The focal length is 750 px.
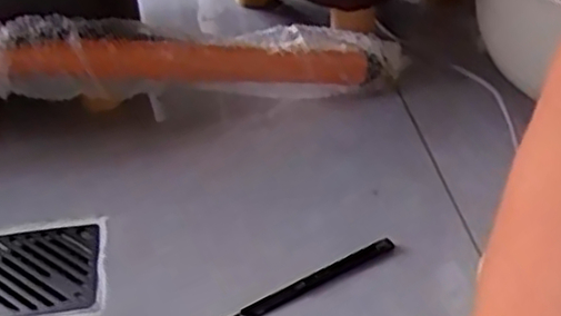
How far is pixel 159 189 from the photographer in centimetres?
67.2

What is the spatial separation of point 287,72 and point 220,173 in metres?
0.117

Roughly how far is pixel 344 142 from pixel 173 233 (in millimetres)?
189

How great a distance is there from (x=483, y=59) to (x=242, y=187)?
1.036 feet

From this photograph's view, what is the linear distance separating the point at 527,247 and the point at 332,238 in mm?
350

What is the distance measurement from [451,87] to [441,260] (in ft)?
0.750

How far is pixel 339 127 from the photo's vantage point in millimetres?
730

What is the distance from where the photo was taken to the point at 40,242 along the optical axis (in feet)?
2.043

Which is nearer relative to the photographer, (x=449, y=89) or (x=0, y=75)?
(x=0, y=75)

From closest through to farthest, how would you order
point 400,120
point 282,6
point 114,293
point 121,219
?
1. point 114,293
2. point 121,219
3. point 400,120
4. point 282,6

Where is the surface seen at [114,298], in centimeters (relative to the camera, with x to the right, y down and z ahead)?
(-12.6, 10.7, 56.4)

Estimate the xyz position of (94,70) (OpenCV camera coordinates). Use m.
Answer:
(-0.164, -0.077, 0.650)

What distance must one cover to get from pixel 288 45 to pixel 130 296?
0.947 feet

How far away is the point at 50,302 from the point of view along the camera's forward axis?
56.7cm

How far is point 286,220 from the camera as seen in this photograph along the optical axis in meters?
0.618

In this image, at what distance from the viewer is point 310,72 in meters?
0.726

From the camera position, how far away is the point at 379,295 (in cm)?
56.3

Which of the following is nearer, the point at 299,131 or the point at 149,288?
the point at 149,288

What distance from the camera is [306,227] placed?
0.609 metres

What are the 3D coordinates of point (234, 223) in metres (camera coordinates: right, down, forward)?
(-0.039, 0.055, 0.632)

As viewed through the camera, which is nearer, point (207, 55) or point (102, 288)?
point (102, 288)

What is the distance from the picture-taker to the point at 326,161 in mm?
686

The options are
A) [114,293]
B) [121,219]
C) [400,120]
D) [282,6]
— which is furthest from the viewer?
[282,6]
